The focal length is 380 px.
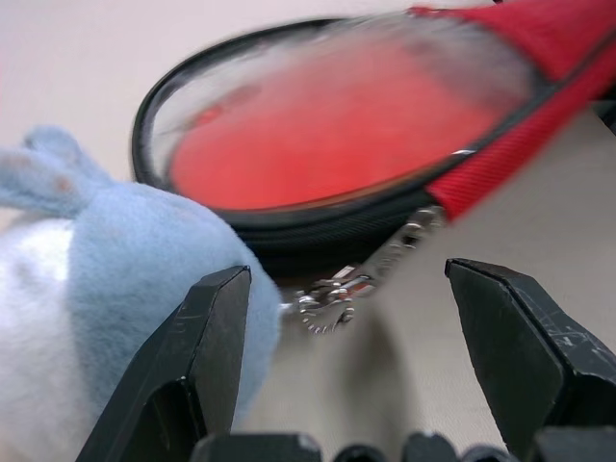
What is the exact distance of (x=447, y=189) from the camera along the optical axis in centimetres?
11.1

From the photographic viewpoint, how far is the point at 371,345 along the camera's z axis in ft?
0.424

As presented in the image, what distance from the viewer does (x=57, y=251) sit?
0.275ft

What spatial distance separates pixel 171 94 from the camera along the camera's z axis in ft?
0.622

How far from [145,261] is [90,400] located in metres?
0.031

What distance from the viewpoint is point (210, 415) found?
2.59 inches

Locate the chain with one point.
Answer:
(337,294)

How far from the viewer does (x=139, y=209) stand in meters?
0.094

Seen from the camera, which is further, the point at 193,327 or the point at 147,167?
the point at 147,167

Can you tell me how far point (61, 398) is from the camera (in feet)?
0.256

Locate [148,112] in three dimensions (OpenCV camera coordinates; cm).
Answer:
(-7.7, -5.8, 18.2)

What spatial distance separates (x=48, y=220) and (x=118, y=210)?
1.6 centimetres

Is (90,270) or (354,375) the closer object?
(90,270)

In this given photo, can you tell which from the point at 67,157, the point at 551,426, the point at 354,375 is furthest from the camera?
the point at 354,375

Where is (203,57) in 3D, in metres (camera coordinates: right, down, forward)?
(-0.058, -0.097, 0.208)

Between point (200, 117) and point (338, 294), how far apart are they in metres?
0.111

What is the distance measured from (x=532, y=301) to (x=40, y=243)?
0.104 m

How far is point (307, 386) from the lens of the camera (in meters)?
0.124
